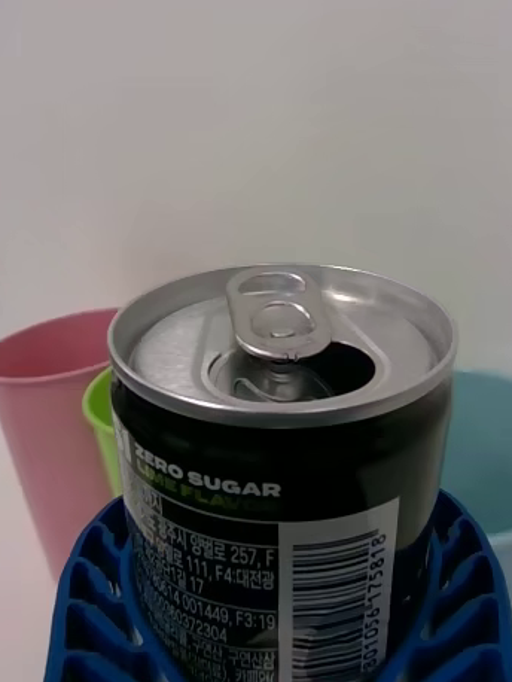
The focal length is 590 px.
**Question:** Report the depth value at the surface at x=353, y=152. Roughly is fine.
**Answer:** 39 cm.

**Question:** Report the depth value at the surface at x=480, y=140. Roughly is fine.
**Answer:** 33 cm.

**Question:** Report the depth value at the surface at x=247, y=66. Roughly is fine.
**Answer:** 42 cm.

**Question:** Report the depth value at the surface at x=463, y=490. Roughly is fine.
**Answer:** 38 cm.

